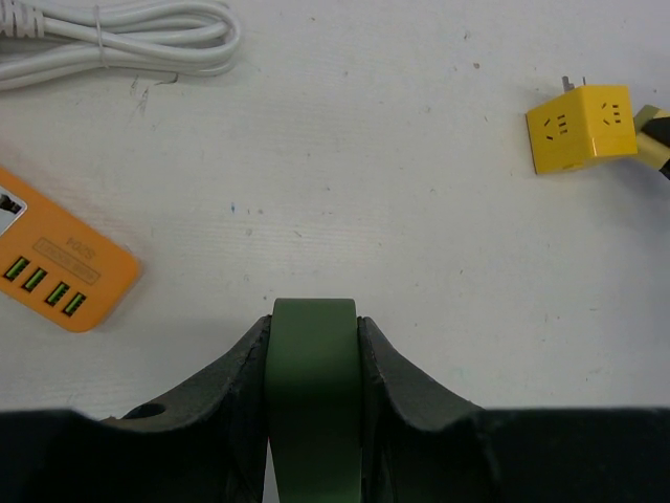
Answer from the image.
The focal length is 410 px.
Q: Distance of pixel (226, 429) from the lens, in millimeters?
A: It's 79 millimeters away.
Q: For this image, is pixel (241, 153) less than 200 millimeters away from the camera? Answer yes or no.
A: no
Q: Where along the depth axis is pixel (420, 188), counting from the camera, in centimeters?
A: Estimated at 32.6 centimeters.
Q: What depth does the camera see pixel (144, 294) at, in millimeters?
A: It's 248 millimeters away.
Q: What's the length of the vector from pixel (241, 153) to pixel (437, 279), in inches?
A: Just about 6.9 inches.
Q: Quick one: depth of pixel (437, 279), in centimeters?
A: Close to 32.6 centimeters.
